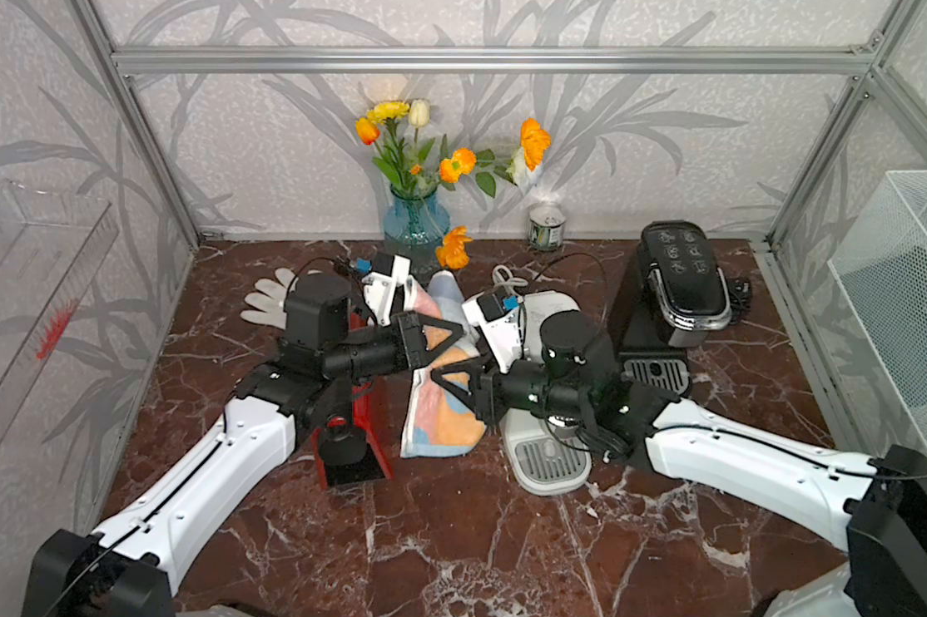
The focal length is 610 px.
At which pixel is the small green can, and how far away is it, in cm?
(547, 225), 118.0 cm
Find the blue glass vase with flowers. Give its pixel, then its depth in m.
(415, 219), 1.068 m
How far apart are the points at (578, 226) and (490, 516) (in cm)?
62.8
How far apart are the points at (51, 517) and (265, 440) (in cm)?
53.8
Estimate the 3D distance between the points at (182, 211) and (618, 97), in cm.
84.5
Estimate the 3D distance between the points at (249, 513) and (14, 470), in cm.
30.1
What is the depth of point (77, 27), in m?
0.896
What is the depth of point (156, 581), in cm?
41.0
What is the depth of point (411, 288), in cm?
73.9
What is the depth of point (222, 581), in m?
0.831
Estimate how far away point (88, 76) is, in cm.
93.6
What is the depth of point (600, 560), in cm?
84.5
